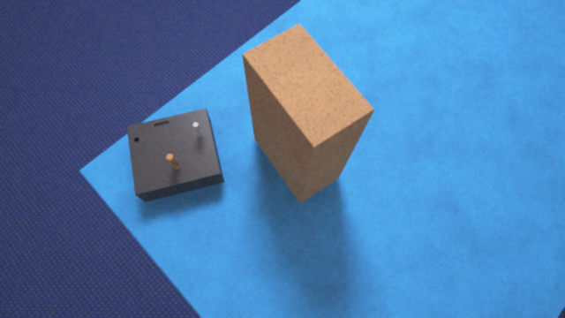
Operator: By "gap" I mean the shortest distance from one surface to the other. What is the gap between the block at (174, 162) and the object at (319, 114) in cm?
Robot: 6.3
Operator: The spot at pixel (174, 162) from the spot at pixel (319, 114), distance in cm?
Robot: 24.2
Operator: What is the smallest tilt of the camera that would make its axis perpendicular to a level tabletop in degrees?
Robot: 21
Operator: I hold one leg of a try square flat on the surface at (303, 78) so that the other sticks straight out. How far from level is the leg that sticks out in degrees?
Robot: 90
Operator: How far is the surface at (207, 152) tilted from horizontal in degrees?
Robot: 0
